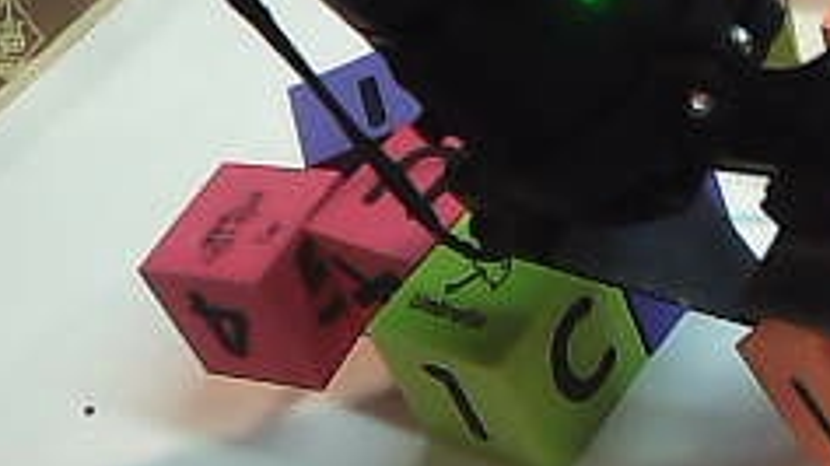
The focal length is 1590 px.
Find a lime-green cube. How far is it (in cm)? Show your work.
Location: (516, 355)
Opposite edges: (383, 308), (619, 398)
Span in pixels = √((619 − 383)² + (398 − 308)²) = 253 px
Actual span ≈ 7.2 cm
Depth = focal length × actual span / span in pixels = 1590 × 7.2 / 253 = 45.2 cm
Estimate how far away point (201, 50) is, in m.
0.69
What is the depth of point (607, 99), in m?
0.32
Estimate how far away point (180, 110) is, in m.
0.66
